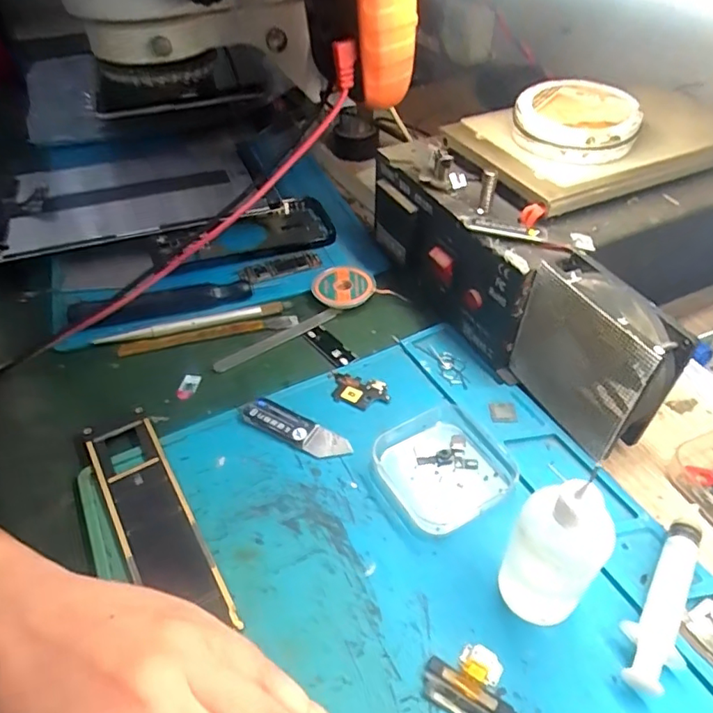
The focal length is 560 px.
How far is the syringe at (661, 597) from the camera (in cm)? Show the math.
Edge pixels: (679, 520), (636, 692)
Physical span across the line of sight ≈ 7.7 cm
Span in the image = √((679 - 636)² + (692 - 520)²) = 177 px
Depth = focal length · physical span / span in the image = 560 · 7.7 / 177 = 24.4 cm
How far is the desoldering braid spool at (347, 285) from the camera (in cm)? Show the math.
Edge pixels: (310, 288), (376, 288)
Physical span across the line of sight ≈ 4.9 cm
Span in the image = 376 - 310 = 66 px
Depth = focal length · physical span / span in the image = 560 · 4.9 / 66 = 41.6 cm
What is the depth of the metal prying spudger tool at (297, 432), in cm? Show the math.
Edge pixels: (245, 404), (348, 455)
Physical span across the line of sight ≈ 6.5 cm
Span in the image = √((348 - 245)² + (455 - 404)²) = 115 px
Depth = focal length · physical span / span in the image = 560 · 6.5 / 115 = 31.7 cm
